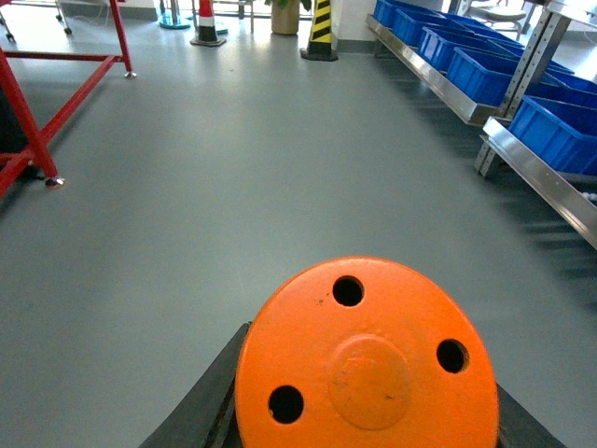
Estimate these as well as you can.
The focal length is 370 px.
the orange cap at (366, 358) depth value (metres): 0.06
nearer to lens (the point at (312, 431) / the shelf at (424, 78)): point at (312, 431)
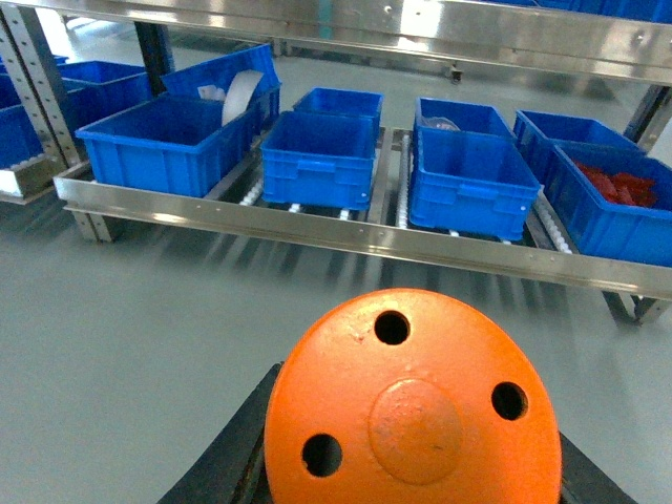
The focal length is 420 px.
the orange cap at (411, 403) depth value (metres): 0.07
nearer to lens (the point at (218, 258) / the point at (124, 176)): point at (124, 176)
